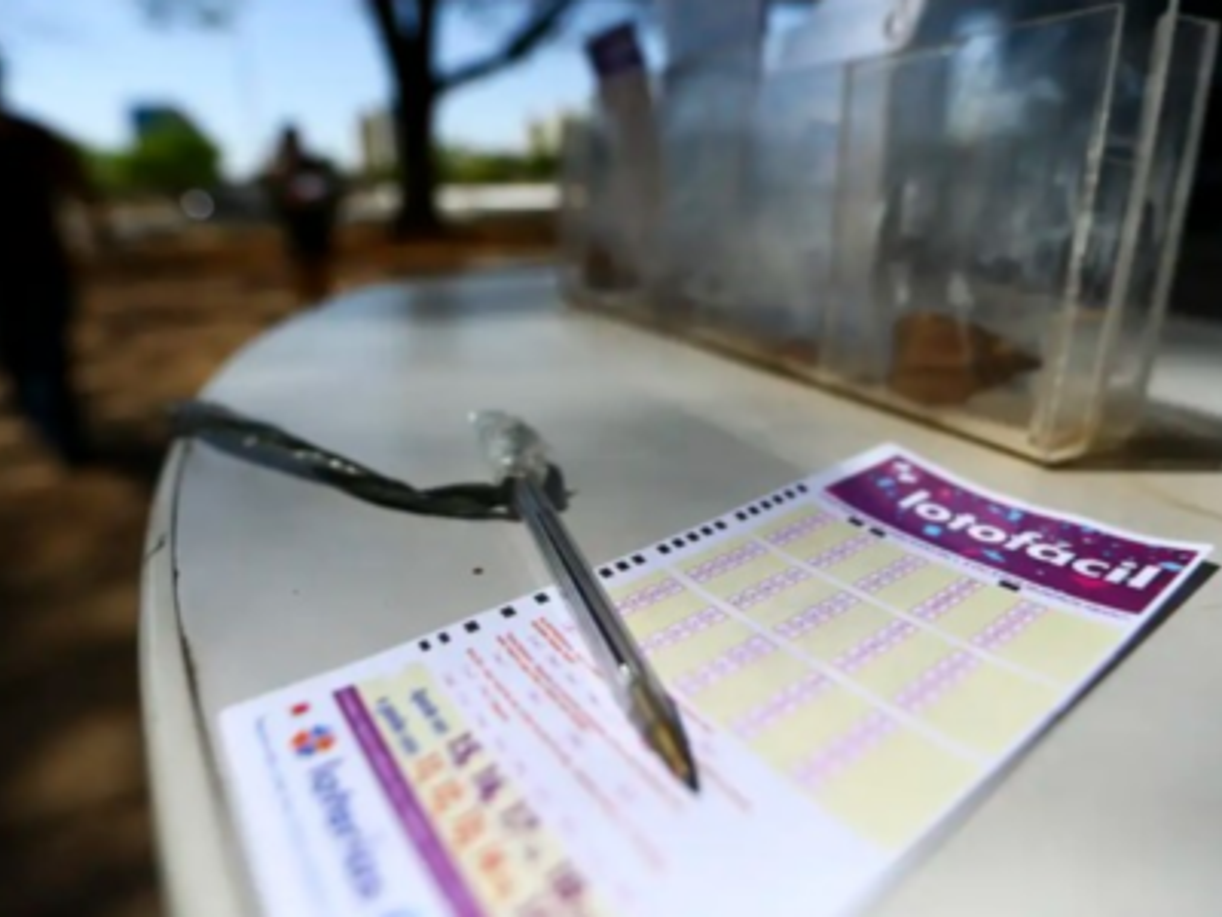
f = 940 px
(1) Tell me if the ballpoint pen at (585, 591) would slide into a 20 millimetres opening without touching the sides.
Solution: Yes
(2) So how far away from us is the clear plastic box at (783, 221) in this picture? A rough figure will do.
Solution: 424 millimetres
